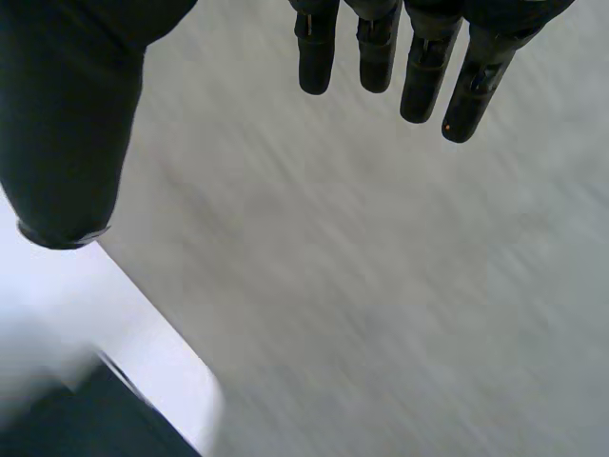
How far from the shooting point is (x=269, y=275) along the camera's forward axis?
592mm

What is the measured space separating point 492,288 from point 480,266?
0.147ft

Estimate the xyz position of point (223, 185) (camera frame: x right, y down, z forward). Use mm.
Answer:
(-116, -60, 559)

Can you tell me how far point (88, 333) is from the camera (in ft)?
1.473

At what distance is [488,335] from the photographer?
608mm

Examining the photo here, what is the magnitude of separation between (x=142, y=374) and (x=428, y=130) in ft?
1.681

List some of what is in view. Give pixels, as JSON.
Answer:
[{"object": "dark garment", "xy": [86, 419]}]

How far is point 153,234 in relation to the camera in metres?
0.579

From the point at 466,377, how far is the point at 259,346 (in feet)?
1.159

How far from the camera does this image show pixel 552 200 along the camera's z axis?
0.554 metres

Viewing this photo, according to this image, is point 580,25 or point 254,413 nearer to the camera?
point 580,25

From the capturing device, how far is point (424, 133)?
537 millimetres

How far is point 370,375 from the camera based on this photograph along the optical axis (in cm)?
63.1

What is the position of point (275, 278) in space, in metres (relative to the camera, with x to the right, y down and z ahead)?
(-0.041, 0.084, 0.593)

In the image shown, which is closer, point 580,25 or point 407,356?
point 580,25

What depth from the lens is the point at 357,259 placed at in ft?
1.914

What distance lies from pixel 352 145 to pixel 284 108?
11.0cm
